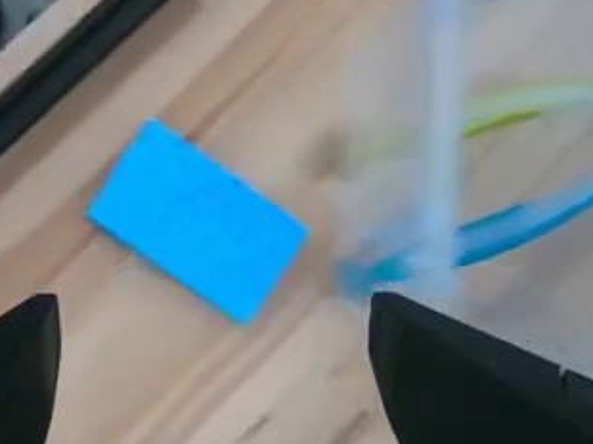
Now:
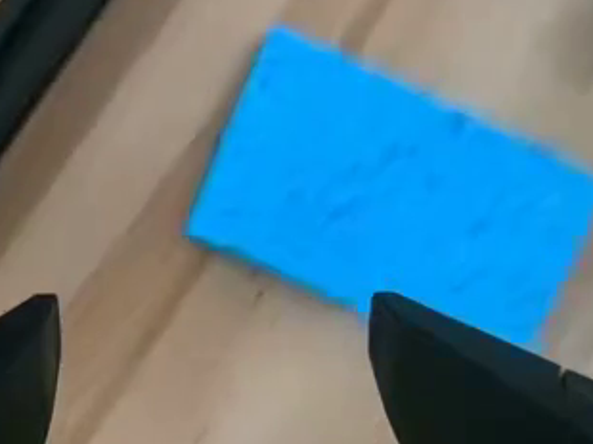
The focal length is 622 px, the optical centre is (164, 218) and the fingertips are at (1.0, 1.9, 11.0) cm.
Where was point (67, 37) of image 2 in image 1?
[46, 104]
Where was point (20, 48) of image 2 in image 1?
[20, 105]
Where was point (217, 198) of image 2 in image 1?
[105, 202]
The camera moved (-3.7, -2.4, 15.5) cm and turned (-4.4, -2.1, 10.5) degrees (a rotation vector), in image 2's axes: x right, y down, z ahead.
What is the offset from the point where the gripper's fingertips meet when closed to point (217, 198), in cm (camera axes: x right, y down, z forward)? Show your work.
In image 1: (105, 202)
Lens distortion: small
Corrected for the turn = (105, 202) rotated by (4.4, 2.1, -10.5) degrees = (121, 163)
Parallax in x = 121 − 217 = -96 px
Pixels from centre = 121 − 164 = -43 px
Depth = (focal length × move right − pixels from centre × move ahead) ÷ parallax = (622 × (-3.7) − (-43) × 15.5) ÷ (-96) = (-2301.4 − (-666.5)) ÷ (-96) = -1634.9 ÷ (-96) = 17.0 cm
Right of the camera = (x − centre x) × depth ÷ focal length = (217 − 164) × 17.0 ÷ 622 = 1.4 cm
Down from the camera = (y − centre y) × depth ÷ focal length = (198 − 218) × 17.0 ÷ 622 = -0.5 cm
From the fingertips = (right, down, depth) − fingertips = (1.4, -0.5, 17.0) − (1.0, 1.9, 11.0) = (0.4, -2.4, 6.0) cm
Would closing now pinch that exact spot? no
